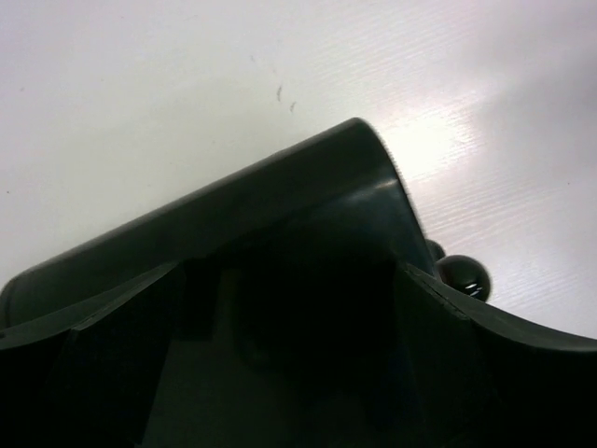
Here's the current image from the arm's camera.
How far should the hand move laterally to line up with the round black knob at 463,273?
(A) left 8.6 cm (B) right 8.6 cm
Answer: (B)
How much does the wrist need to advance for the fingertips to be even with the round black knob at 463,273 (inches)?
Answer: 0.6 in
